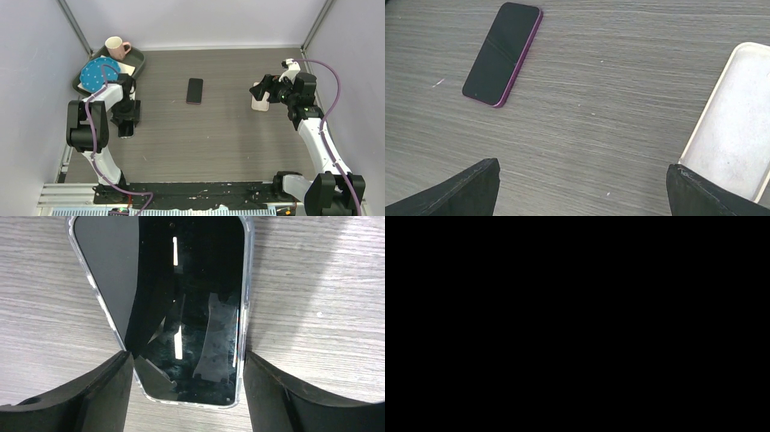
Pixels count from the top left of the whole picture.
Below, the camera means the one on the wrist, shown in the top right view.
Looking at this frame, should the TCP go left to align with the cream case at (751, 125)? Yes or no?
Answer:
no
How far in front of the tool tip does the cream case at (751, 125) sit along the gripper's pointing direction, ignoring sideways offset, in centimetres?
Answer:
11.5
